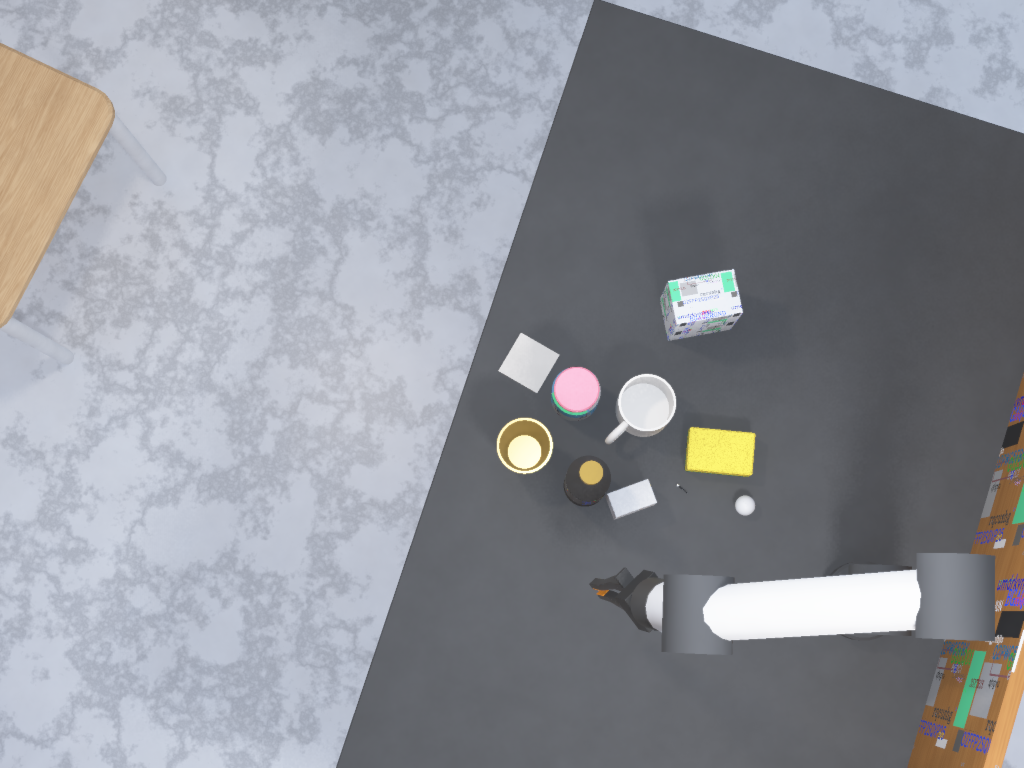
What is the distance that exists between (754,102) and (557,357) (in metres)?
0.471

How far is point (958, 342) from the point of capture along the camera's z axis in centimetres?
247.8

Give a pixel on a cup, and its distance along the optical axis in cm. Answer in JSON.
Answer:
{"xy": [524, 445], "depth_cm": 245.8}

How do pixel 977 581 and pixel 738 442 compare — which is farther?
pixel 738 442

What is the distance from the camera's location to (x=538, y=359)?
97.42 inches

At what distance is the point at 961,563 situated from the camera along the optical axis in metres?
1.824

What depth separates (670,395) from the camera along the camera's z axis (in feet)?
7.922

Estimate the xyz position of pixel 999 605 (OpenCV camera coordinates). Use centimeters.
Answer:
(61.6, 28.0, 220.2)

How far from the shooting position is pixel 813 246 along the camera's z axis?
2.497 meters

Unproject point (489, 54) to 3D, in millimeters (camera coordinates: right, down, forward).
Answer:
(-43, -631, 3338)

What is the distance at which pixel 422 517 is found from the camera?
2449 millimetres

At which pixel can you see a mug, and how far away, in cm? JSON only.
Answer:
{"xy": [643, 407], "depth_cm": 246.4}

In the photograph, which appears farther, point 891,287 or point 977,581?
point 891,287

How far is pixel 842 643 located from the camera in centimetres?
242.4

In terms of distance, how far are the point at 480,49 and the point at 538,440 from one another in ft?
3.775

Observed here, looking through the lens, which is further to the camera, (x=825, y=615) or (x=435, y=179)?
(x=435, y=179)

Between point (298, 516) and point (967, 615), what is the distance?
1.655 m

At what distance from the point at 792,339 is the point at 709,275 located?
205 mm

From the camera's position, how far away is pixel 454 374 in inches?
128.26
